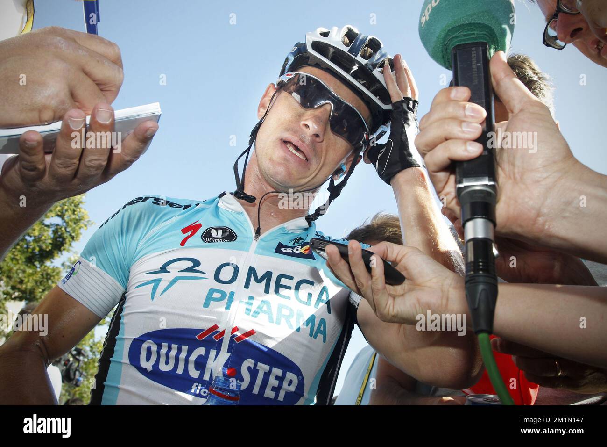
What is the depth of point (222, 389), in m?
0.614
